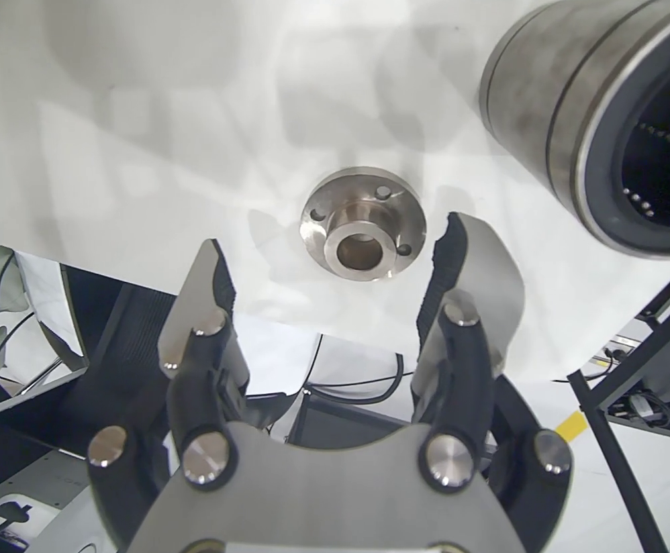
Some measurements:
The sleeve at (594, 98) sits 0.05 m from the camera.
Relative to the camera, the point at (497, 168) sits at a depth of 0.12 m.
The range from the camera to the point at (299, 317) is 0.19 m.
Between the point at (276, 403) and the flange at (361, 225), the one more in the foreground is the flange at (361, 225).
The direct distance between the flange at (361, 225) and the sleeve at (594, 98) works out to 0.08 m.
